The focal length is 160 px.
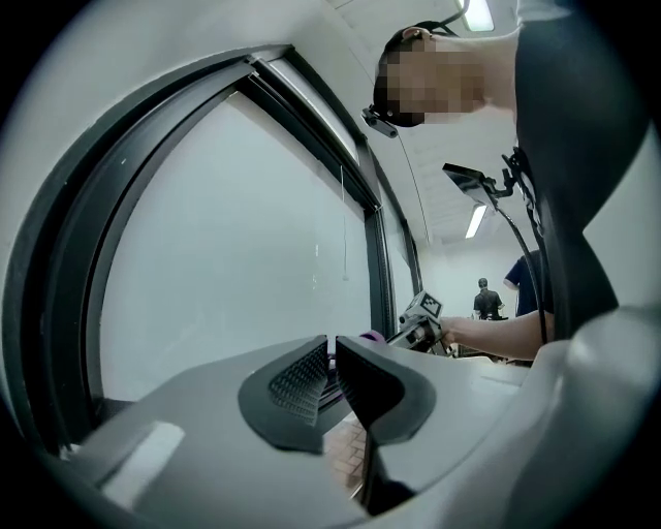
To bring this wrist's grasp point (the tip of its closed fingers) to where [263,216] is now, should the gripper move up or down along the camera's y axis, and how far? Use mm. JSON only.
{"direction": "up", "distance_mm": 165}

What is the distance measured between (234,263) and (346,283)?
0.418 m

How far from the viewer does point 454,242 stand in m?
3.110

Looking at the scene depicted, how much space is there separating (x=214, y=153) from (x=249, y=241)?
210mm

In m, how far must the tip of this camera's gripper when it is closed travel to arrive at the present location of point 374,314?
0.694

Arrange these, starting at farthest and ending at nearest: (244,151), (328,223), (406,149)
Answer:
(406,149) > (328,223) > (244,151)

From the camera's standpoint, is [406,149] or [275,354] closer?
[275,354]

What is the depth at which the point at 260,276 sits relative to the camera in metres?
0.309

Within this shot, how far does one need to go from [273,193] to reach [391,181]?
2314 mm

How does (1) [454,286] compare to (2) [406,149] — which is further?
(1) [454,286]

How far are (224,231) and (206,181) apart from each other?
0.108 meters

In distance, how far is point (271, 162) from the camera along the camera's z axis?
1.219 feet

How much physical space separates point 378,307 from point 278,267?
572mm

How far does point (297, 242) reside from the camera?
0.419 m

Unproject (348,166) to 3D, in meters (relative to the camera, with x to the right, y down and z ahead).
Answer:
(0.072, -0.428, 0.616)

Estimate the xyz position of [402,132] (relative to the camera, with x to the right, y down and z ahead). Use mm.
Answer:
(855, -1608, 1469)

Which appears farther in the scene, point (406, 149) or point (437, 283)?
point (437, 283)

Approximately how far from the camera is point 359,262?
74.7cm

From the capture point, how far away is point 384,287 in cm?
76.7

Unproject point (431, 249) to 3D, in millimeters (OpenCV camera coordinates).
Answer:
(2339, -352, 3313)

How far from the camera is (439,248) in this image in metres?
3.239

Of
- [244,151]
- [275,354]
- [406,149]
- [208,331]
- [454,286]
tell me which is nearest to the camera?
[275,354]

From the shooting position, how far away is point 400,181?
210.9 cm

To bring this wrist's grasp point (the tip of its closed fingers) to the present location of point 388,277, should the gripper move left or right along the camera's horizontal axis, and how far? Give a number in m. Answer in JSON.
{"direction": "right", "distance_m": 0.293}

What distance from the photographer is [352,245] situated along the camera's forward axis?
0.711m

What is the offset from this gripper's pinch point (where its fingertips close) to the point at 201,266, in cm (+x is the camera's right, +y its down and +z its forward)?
(-22.2, -5.1, 10.3)

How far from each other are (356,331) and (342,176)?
673mm
